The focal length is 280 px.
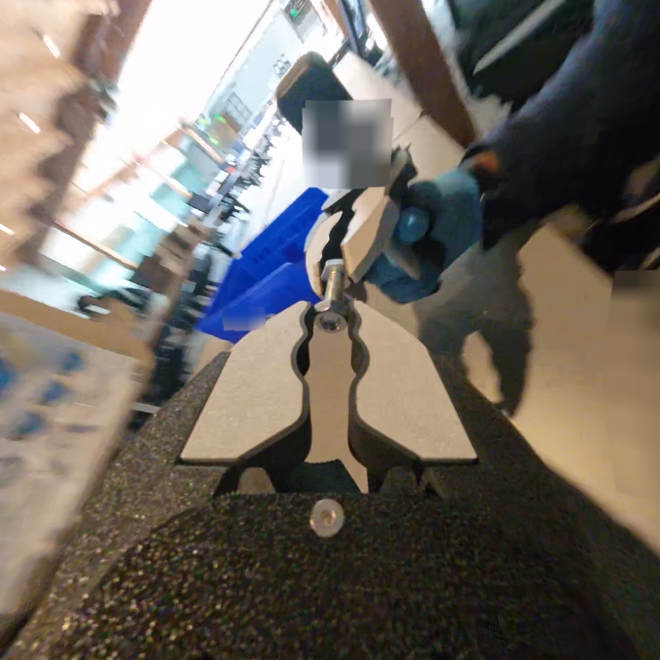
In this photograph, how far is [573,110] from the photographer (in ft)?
0.77

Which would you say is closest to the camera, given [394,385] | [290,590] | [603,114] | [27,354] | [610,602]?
[290,590]

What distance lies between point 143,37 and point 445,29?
18.525 ft

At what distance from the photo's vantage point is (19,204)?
4.84 metres

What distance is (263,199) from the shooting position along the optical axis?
4.395 feet

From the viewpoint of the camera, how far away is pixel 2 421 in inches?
12.46

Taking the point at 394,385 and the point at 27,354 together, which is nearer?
the point at 394,385

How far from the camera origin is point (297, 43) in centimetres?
480.4

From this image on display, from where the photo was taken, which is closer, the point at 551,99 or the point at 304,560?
the point at 304,560

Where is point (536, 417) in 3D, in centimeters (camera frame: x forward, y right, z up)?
(18.7, 13.8, -5.9)

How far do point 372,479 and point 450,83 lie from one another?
1848 millimetres

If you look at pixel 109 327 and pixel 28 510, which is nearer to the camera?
pixel 28 510

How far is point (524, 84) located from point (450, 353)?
135.2 cm

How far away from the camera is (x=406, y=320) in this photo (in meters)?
0.31

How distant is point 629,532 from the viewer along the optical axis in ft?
0.45

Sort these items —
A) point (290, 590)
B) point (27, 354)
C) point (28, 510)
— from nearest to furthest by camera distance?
point (290, 590) < point (28, 510) < point (27, 354)

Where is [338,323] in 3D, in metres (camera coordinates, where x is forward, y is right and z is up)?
(0.137, 0.004, 0.003)

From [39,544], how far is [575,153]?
63.2 cm

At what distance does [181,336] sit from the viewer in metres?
3.65

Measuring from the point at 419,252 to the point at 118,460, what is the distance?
19.9 cm

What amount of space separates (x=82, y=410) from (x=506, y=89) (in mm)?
1612

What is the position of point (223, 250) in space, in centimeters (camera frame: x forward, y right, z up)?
(332.0, -126.3, 94.7)

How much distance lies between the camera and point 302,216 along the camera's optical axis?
20.86 inches
